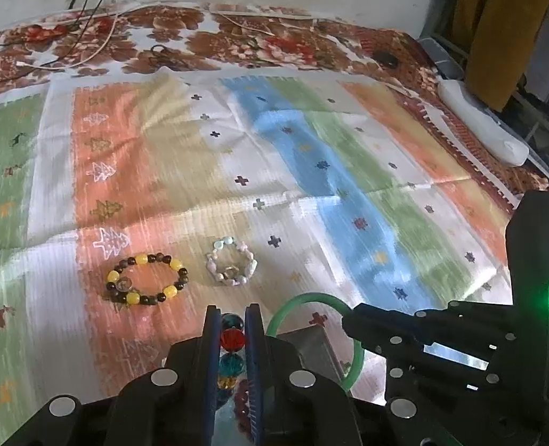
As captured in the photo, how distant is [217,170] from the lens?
0.460m

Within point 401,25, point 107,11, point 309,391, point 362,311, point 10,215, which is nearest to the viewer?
point 309,391

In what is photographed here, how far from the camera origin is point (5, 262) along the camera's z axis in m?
0.265

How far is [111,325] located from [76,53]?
685mm

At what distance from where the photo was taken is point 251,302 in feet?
1.145

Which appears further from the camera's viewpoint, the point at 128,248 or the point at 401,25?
the point at 401,25

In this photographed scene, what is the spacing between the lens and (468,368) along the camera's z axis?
5.06 inches

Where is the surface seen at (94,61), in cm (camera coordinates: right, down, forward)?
(-40.0, -38.2, 60.6)

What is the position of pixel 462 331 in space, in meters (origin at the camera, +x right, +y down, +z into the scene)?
(0.115, 0.062, 0.165)

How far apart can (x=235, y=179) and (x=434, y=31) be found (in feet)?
4.282

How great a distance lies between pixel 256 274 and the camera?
37.3 cm

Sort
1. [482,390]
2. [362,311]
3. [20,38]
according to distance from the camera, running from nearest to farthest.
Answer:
[482,390], [362,311], [20,38]

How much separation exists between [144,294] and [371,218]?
333mm

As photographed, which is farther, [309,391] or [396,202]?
[396,202]

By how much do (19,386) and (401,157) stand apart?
73.0 cm

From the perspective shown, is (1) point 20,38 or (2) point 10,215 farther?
(1) point 20,38

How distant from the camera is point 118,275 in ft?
1.042

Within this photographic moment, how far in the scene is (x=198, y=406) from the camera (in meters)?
0.069

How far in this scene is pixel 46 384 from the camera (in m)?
0.215

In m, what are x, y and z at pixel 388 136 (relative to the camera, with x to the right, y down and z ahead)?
(0.262, -0.195, 0.695)

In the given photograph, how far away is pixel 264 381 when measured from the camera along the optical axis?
7.8cm

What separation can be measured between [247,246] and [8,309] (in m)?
0.286

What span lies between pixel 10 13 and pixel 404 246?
1.145 m
